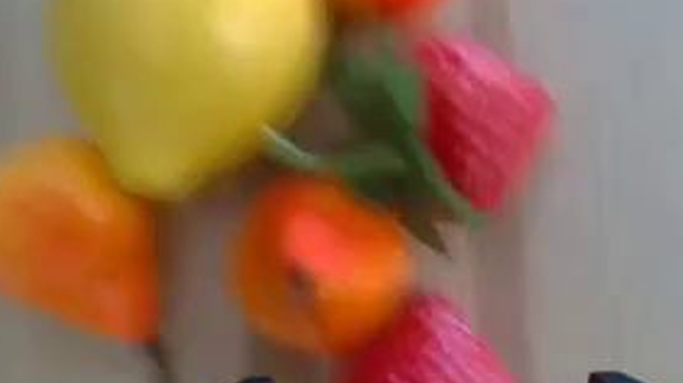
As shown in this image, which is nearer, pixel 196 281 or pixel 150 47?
pixel 150 47

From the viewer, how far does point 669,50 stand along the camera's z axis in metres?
0.155

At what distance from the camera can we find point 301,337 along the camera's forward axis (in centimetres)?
12.8

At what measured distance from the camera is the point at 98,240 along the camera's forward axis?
0.127 meters

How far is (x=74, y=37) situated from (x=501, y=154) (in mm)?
69

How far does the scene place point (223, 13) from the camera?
4.75 inches

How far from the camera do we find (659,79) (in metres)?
0.155

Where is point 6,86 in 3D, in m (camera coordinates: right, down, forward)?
(-0.064, -0.020, 0.154)

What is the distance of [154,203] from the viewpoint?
137 millimetres

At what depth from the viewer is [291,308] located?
124 millimetres

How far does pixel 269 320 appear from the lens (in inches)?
5.05

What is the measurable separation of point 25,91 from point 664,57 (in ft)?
0.405

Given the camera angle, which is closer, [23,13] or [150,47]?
[150,47]

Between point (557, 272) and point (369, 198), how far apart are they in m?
0.044

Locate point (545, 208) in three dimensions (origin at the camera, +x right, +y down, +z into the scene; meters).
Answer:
(0.039, 0.004, 0.151)

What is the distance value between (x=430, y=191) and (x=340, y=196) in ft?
0.049

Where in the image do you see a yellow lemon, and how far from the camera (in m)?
(186, 8), 0.120 m
